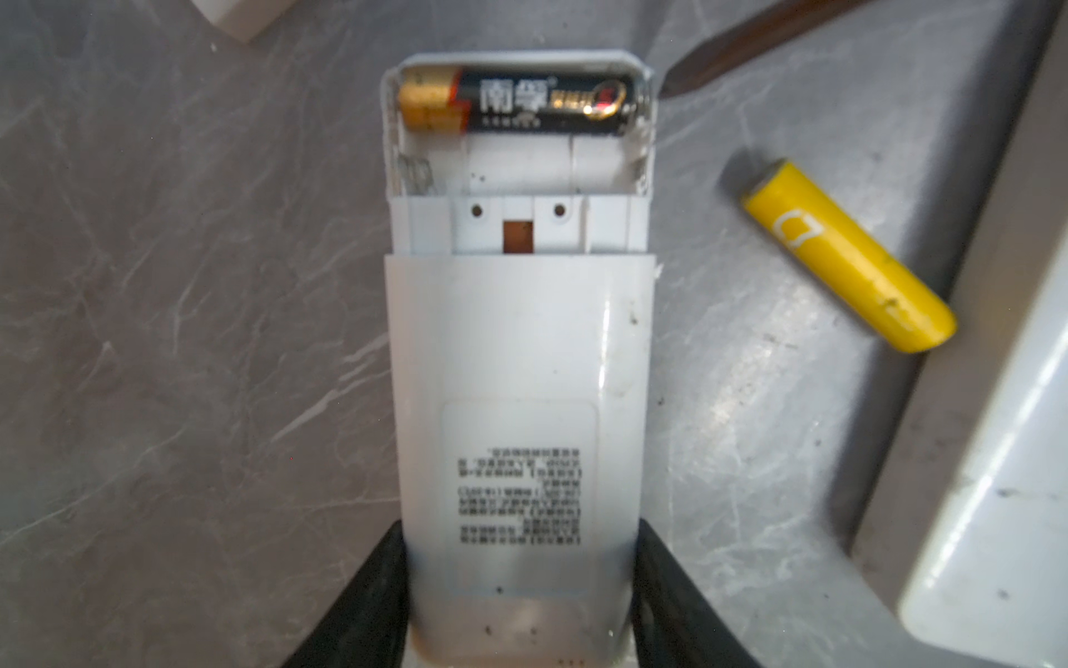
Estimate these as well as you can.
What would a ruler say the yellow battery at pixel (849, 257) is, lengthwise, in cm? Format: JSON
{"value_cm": 4.3}
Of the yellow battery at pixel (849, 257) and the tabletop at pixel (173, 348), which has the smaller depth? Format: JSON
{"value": "yellow battery"}
